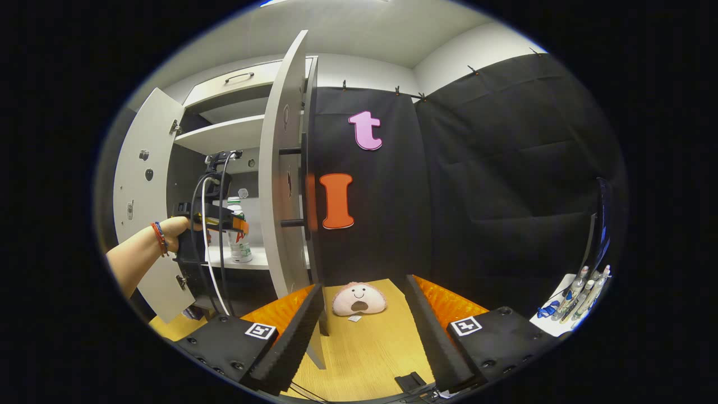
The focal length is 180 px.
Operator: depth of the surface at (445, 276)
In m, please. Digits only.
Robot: 0.972
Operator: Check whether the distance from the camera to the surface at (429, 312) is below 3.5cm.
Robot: no
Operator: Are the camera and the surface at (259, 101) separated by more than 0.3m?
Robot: yes
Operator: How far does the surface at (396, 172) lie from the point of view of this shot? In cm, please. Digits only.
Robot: 102.7
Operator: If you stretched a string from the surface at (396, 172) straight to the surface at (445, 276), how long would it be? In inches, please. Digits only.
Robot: 31.8
